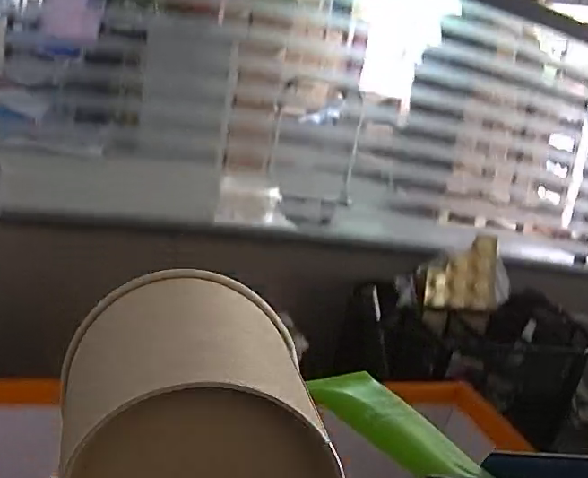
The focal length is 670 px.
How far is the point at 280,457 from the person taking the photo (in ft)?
0.349

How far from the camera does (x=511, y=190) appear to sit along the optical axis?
21.54 inches

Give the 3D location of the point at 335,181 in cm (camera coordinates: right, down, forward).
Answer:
(3.1, -4.2, 49.3)

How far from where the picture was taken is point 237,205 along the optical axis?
1.560 feet

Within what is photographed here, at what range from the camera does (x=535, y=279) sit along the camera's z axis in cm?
57.7

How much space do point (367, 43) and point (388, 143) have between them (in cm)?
7.7

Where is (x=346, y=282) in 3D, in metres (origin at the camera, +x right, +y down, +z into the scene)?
(0.040, 0.033, 0.513)

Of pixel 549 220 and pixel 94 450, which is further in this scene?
pixel 549 220

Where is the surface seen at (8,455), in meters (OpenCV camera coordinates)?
(-0.136, 0.102, 0.288)

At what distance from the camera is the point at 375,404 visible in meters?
0.260

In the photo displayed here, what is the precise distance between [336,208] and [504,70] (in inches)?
7.05

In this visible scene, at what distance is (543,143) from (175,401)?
0.510 meters

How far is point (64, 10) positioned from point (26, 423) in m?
0.259

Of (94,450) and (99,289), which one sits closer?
(94,450)

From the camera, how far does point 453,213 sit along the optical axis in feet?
1.754

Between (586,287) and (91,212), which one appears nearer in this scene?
(91,212)

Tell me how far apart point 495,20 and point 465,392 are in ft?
0.962

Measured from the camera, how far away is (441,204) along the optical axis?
52.9 centimetres

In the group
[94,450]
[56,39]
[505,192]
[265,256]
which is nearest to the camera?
[94,450]

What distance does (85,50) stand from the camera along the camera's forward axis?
407 mm

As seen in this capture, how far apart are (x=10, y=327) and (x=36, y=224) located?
0.078 metres

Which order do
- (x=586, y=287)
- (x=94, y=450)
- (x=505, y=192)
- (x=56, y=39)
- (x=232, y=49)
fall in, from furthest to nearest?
1. (x=586, y=287)
2. (x=505, y=192)
3. (x=232, y=49)
4. (x=56, y=39)
5. (x=94, y=450)

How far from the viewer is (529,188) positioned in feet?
1.814
